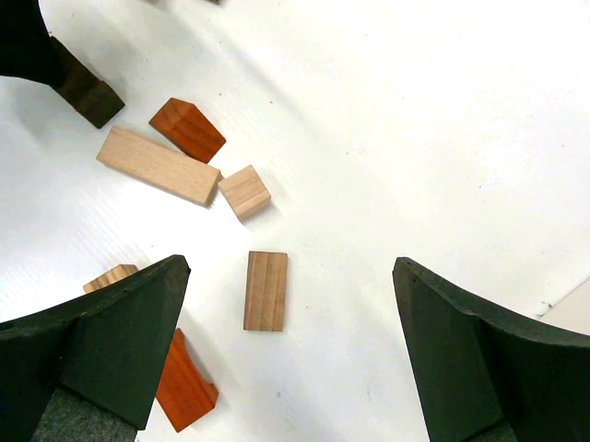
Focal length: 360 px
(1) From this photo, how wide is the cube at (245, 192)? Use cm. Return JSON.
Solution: {"answer_cm": 3.0}
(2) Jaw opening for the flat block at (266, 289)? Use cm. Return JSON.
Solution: {"answer_cm": 3.0}
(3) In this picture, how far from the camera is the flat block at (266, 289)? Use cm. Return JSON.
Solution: {"answer_cm": 27.5}
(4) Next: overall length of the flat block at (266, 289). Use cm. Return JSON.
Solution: {"answer_cm": 5.9}
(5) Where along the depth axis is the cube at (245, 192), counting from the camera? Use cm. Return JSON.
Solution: {"answer_cm": 26.8}
